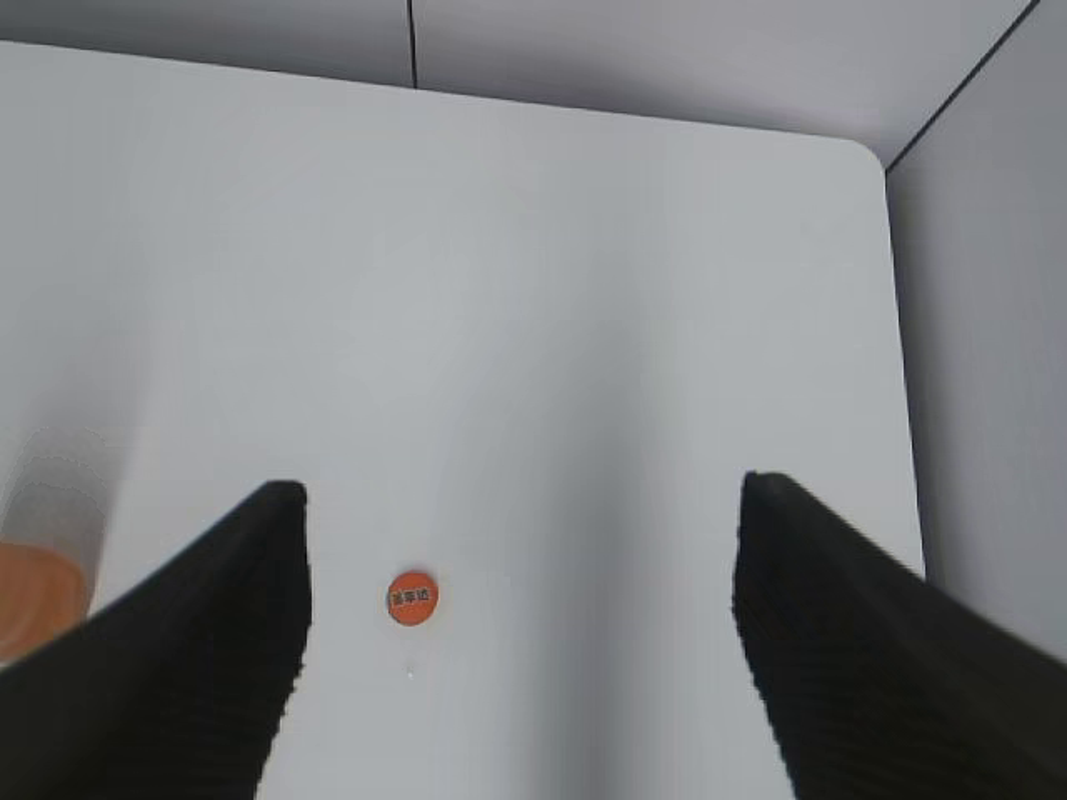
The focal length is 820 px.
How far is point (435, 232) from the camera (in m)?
0.56
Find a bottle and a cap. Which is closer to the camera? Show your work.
Bottle: at (30, 605), depth: about 43.0 cm
Cap: at (412, 597), depth: about 48.6 cm
Comparison: 43.0 < 48.6
Answer: bottle
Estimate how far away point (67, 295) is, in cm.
52.4
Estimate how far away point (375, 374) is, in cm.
52.6
